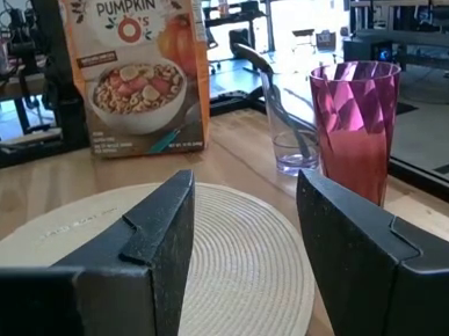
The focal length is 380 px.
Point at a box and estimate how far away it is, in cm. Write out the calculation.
Pixel: (134, 23)
Opposite edges: (74, 78), (205, 56)
Apparent span = sqrt((205 - 74)^2 + (78 - 56)^2) = 133 px
True span ≈ 21.4 cm
Depth = focal length * true span / apparent span = 380 * 21.4 / 133 = 61.1 cm
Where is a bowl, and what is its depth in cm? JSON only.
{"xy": [134, 123], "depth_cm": 62.6}
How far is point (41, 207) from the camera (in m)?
0.524
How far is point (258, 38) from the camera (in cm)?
499.9
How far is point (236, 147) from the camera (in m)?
0.638
